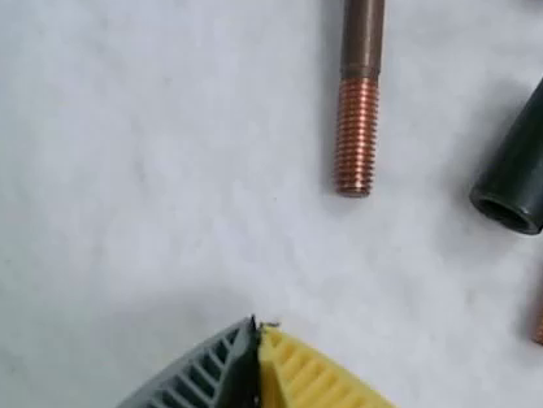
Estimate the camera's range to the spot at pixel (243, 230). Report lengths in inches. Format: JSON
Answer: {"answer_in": 5.7}
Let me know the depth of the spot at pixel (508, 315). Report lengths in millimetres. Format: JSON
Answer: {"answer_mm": 136}
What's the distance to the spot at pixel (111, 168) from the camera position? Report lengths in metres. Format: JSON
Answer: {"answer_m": 0.152}
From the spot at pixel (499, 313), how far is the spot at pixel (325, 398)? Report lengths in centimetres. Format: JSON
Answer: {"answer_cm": 5.8}
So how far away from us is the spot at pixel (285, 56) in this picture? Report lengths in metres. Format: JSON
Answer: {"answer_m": 0.154}
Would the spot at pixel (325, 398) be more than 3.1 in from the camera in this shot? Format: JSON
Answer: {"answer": true}
